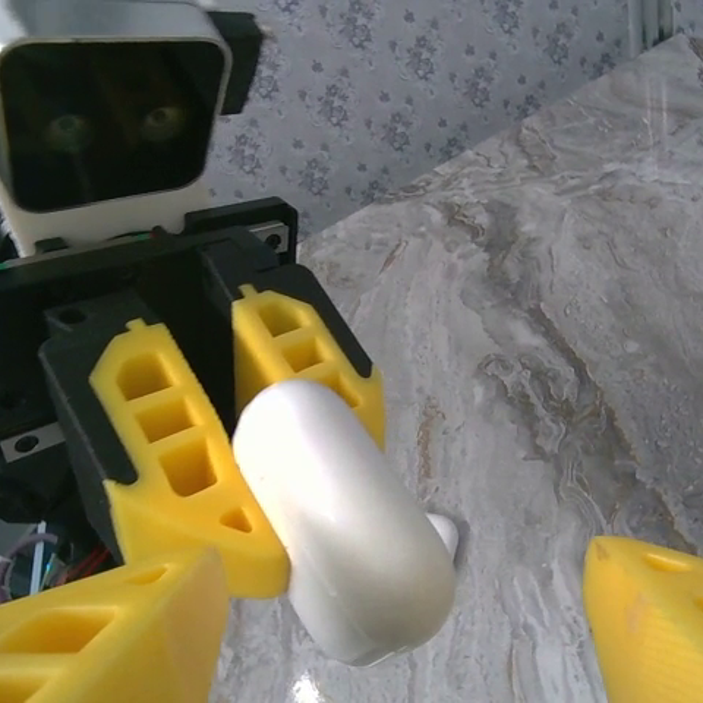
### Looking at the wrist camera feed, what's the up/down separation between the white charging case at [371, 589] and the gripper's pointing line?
Down 0.010 meters.

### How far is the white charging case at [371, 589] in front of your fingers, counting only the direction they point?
0.005 meters.

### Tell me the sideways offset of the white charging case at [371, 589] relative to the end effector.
Left 0.006 meters.

